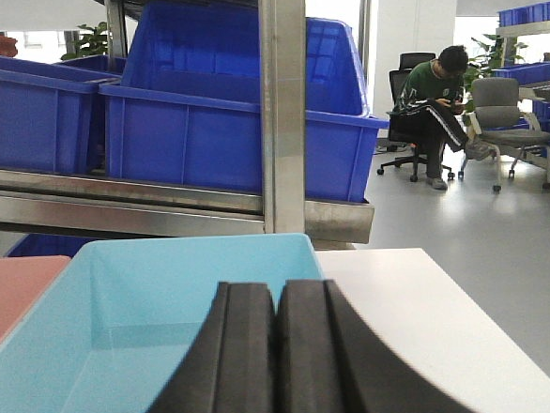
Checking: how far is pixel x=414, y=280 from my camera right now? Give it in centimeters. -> 64.7 centimeters.
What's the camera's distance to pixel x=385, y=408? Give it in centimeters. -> 6.7 centimeters.
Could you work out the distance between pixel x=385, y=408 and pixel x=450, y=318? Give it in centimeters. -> 53.0 centimeters.
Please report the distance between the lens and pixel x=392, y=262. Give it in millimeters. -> 712 millimeters.
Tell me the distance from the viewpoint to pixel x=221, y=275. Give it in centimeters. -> 50.2 centimeters.
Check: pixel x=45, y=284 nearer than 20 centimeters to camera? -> No.
